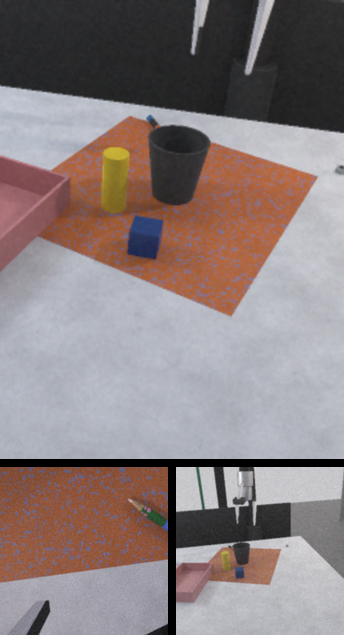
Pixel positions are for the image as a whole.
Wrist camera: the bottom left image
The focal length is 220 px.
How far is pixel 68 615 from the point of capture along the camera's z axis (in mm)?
289

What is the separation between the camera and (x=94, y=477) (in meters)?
0.239

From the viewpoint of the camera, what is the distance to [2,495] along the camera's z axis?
25.5 centimetres

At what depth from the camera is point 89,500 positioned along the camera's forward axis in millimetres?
246

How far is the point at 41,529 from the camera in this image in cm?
26.1

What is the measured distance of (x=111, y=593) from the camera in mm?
275

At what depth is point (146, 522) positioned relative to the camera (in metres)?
0.246

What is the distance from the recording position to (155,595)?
27.0 cm

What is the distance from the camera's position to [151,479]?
0.762 ft
